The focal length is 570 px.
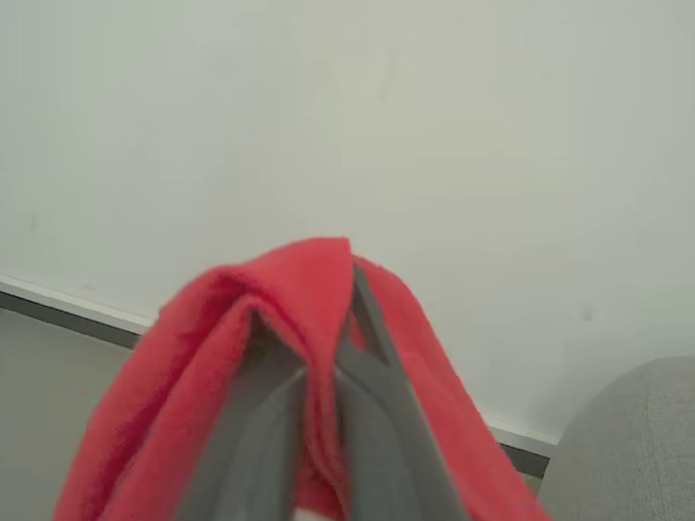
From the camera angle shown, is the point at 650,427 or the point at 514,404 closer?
the point at 650,427

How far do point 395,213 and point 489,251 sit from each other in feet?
0.349

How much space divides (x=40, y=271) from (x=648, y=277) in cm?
83.6

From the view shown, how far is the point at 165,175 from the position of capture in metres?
0.690

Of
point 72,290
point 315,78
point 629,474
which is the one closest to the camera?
point 629,474

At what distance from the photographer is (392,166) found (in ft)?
1.904

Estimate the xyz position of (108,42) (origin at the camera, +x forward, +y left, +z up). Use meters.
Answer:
(0.634, 0.275, 0.250)

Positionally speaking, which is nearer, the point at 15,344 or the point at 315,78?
the point at 315,78

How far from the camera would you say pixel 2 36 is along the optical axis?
68.2 cm

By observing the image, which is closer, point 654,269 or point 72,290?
point 654,269

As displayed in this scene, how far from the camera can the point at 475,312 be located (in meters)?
0.623

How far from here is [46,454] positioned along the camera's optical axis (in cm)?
70.7

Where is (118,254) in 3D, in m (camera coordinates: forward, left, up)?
(0.784, 0.325, 0.009)

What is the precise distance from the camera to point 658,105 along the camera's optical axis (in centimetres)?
47.0

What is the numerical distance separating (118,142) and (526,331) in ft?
1.765

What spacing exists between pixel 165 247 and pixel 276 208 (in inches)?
7.51

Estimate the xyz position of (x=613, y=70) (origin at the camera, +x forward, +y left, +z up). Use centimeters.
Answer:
(47.0, -22.4, 16.1)

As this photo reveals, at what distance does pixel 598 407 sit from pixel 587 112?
253 millimetres

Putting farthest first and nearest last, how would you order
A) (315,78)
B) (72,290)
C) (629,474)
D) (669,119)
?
(72,290) > (315,78) > (669,119) > (629,474)

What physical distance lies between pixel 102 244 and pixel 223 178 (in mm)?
247

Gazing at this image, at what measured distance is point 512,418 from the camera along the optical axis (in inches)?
26.40

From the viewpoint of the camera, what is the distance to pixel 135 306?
0.821 m

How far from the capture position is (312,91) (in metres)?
0.574
